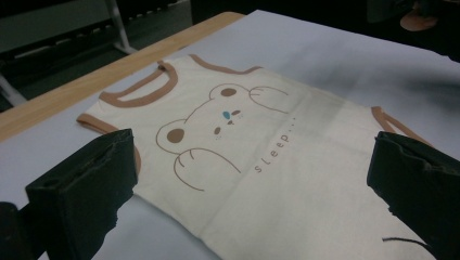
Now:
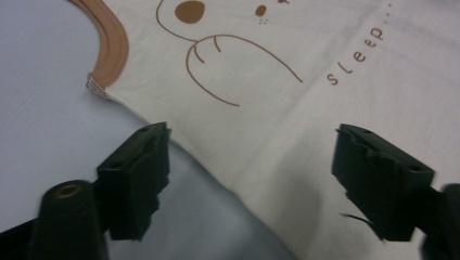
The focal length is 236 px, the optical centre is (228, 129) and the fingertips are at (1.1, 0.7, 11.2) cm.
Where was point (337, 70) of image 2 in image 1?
[261, 163]
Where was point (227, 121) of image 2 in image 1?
[197, 200]
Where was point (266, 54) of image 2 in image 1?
[220, 158]
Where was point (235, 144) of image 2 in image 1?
[202, 212]
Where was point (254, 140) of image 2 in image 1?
[211, 209]
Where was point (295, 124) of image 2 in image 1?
[236, 198]
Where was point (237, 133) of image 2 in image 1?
[202, 206]
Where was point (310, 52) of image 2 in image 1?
[245, 154]
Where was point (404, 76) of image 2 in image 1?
[299, 162]
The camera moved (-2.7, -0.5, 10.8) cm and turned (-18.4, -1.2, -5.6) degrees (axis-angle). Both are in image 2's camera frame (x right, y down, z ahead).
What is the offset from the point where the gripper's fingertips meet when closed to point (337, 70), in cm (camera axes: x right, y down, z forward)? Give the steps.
In image 1: (261, 163)
Lens distortion: small
With the camera's turn undone = (261, 163) rotated by (18.4, 1.2, 5.6) degrees = (266, 90)
Parallax in x = 266 − 337 = -71 px
Pixels from centre = 266 − 228 = 38 px
Depth = (focal length × move right − pixels from centre × move ahead) / parallax = (236 × (-2.7) − 38 × 10.8) / (-71) = (-637.2 − 410.4) / (-71) = -1047.6 / (-71) = 14.8 cm
Right of the camera = (x − centre x) × depth / focal length = (337 − 228) × 14.8 / 236 = 6.8 cm
Down from the camera = (y − centre y) × depth / focal length = (70 − 129) × 14.8 / 236 = -3.7 cm
Offset = (right, down, depth) − fingertips = (6.8, -3.7, 14.8) − (1.1, 0.7, 11.2) = (5.7, -4.4, 3.6) cm
Would the fingertips close on that exact spot? no
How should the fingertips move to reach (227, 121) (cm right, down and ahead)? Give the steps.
In image 1: (197, 200)
Lens distortion: small
With the camera's turn undone = (197, 200) rotated by (18.4, 1.2, 5.6) degrees = (200, 119)
Parallax in x = 200 − 227 = -27 px
Pixels from centre = 200 − 228 = -28 px
Depth = (focal length × move right − pixels from centre × move ahead) / parallax = (236 × (-2.7) − (-28) × 10.8) / (-27) = (-637.2 − (-302.4)) / (-27) = -334.8 / (-27) = 12.4 cm
Right of the camera = (x − centre x) × depth / focal length = (227 − 228) × 12.4 / 236 = -0.1 cm
Down from the camera = (y − centre y) × depth / focal length = (121 − 129) × 12.4 / 236 = -0.4 cm
Offset = (right, down, depth) − fingertips = (-0.1, -0.4, 12.4) − (1.1, 0.7, 11.2) = (-1.2, -1.1, 1.2) cm
Would the fingertips close on that exact spot? maybe
